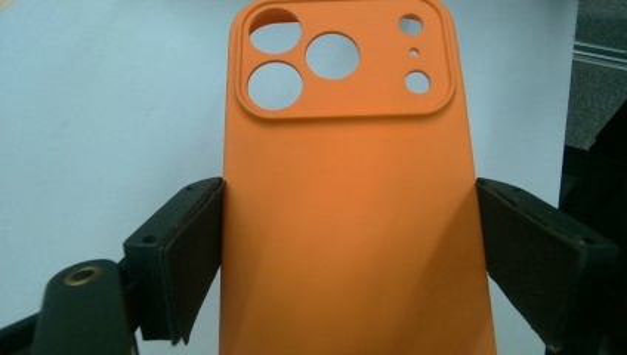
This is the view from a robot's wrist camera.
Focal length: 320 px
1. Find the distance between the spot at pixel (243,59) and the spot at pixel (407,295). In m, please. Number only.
0.079
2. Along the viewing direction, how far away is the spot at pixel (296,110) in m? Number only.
0.090
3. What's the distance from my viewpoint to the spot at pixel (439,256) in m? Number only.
0.083
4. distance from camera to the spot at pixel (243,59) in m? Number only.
0.094
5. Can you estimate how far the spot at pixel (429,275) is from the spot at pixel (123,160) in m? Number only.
0.224
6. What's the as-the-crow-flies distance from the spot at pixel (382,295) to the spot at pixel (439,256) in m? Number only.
0.018
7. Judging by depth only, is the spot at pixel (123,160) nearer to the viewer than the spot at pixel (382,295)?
no
